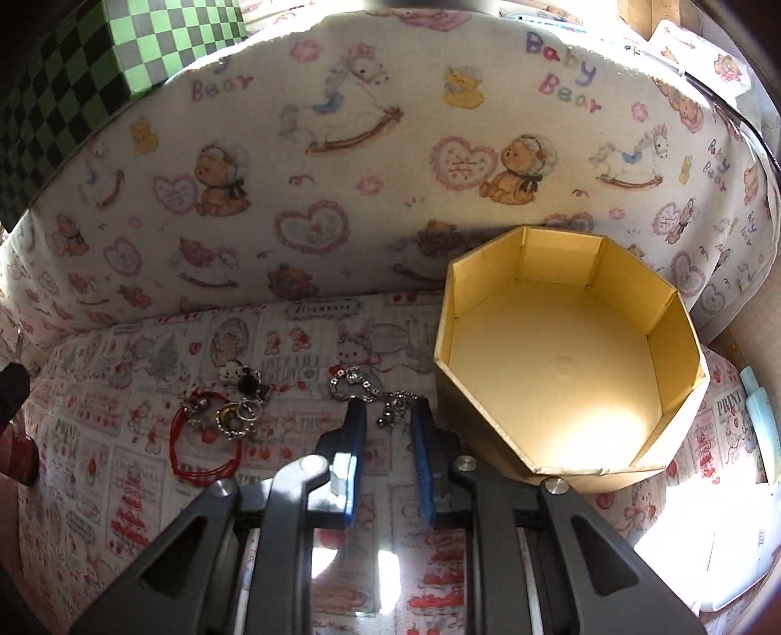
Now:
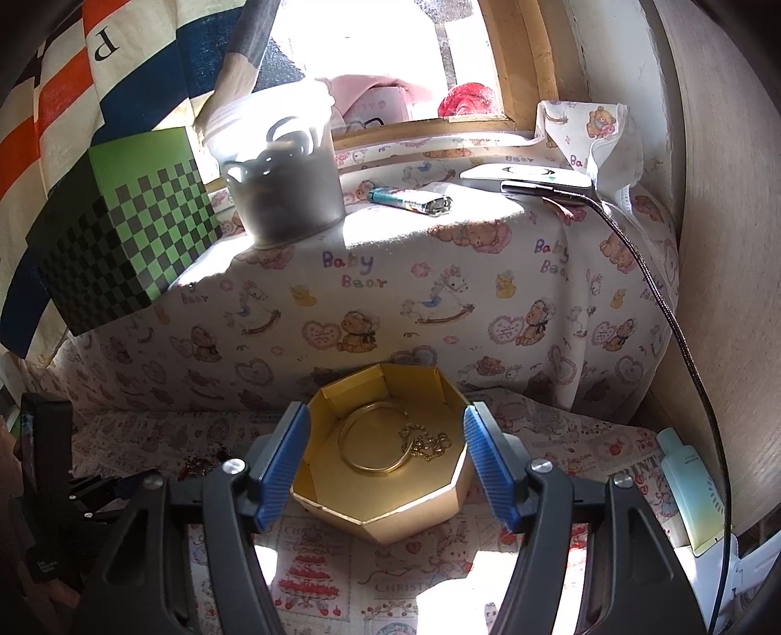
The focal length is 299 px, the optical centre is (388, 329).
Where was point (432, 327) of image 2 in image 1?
[609, 190]
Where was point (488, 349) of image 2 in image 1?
[642, 236]
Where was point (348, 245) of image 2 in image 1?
[563, 40]
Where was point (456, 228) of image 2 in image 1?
[671, 88]
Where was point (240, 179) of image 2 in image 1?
out of view
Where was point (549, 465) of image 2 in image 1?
on the gripper
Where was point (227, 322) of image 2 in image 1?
[281, 127]
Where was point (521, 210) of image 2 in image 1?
[707, 105]
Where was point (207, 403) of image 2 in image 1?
[207, 297]
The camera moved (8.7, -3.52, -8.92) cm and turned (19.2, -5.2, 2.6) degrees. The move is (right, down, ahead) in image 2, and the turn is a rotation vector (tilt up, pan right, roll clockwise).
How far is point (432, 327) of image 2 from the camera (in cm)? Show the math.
Same point in image 1: (609, 190)
Lens distortion: too large to triangulate
Estimated depth ≈ 20.2 cm
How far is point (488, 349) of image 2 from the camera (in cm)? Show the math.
Same point in image 1: (642, 236)
Lens distortion: too large to triangulate
Estimated depth ≈ 21.0 cm
